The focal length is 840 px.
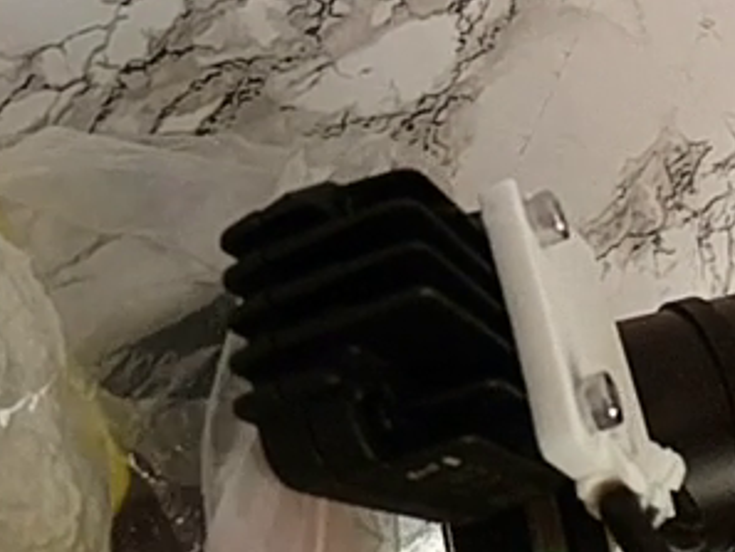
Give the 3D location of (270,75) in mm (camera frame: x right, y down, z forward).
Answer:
(-29, -62, 251)

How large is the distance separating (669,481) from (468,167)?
15.7 centimetres

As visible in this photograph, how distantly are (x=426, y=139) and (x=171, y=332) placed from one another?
0.376 ft

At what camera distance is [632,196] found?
1.065 ft

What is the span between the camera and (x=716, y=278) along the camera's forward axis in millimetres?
345

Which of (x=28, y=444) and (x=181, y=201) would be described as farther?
(x=181, y=201)

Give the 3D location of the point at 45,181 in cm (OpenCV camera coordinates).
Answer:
(-8.3, -2.4, 20.5)

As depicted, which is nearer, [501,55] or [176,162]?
[176,162]

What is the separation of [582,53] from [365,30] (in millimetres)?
104

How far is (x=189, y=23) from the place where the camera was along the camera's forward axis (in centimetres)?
24.0

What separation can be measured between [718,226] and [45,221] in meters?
0.283

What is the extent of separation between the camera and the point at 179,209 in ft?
0.724

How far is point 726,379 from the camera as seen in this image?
16.2 centimetres

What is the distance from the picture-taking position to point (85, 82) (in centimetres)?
22.1

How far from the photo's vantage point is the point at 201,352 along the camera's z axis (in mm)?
209

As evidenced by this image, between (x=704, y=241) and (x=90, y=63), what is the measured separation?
0.852 ft

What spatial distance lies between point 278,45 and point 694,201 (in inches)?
7.77

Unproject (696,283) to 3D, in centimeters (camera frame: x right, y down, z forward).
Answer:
(14.0, 0.4, 33.7)

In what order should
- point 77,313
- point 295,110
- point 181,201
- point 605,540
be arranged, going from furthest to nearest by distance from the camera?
1. point 295,110
2. point 181,201
3. point 77,313
4. point 605,540

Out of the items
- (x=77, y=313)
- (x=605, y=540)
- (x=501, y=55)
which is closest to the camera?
(x=605, y=540)

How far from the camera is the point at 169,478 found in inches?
7.96

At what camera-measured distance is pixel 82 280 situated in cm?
20.2
